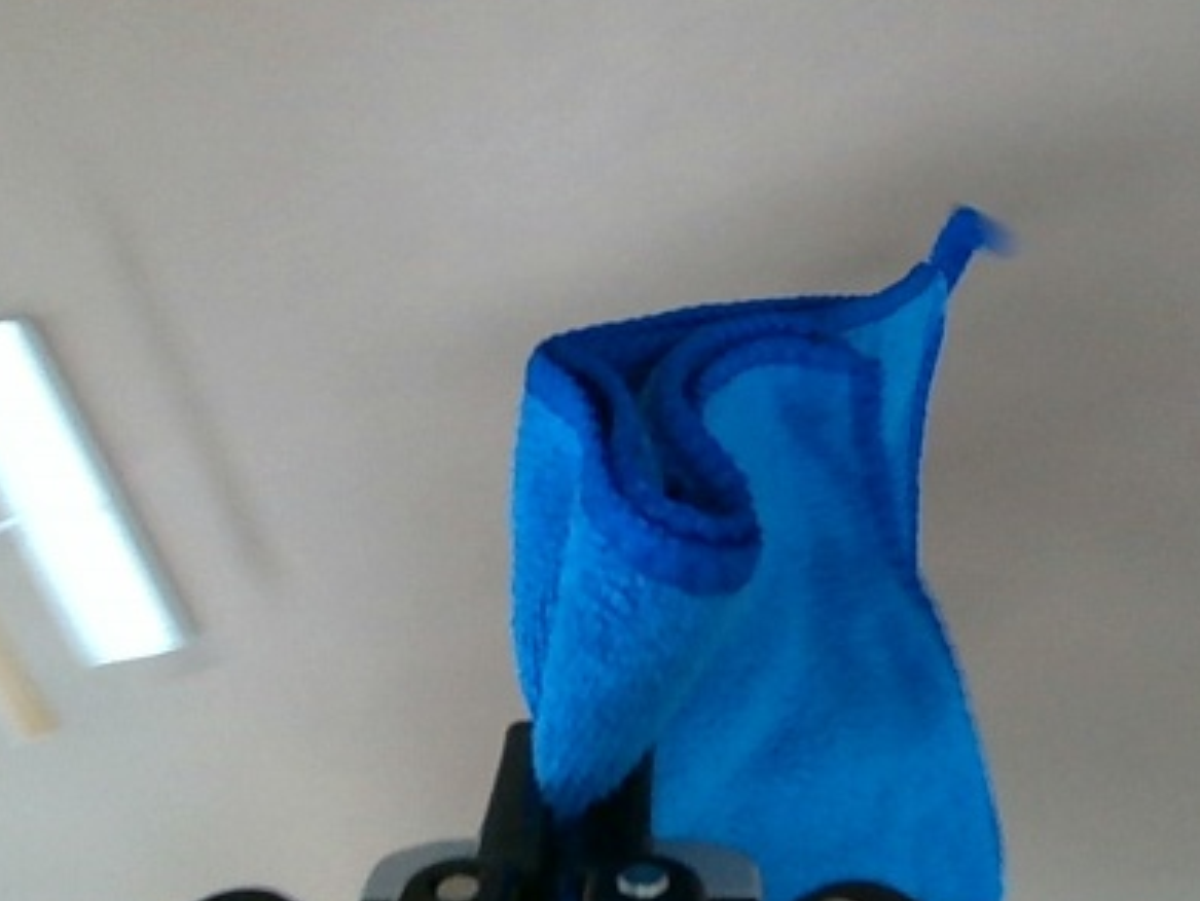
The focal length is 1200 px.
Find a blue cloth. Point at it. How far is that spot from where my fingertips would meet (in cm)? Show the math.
Where the fingertips would meet: pixel (579, 788), depth ~ 16.4 cm
Blue cloth: pixel (723, 609), depth ~ 13.6 cm
Forward = object depth - fingertip depth = 13.6 - 16.4 = -2.8 cm
Right of the fingertips ~ 1.8 cm
Down from the fingertips ~ -3.1 cm
Straight-line distance = sqrt(forward**2 + right**2 + down**2) = sqrt((-2.8)**2 + 1.8**2 + (-3.1)**2) = 4.5 cm
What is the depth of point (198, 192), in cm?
62.7
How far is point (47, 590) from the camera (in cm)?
85.3
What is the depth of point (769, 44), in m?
0.44
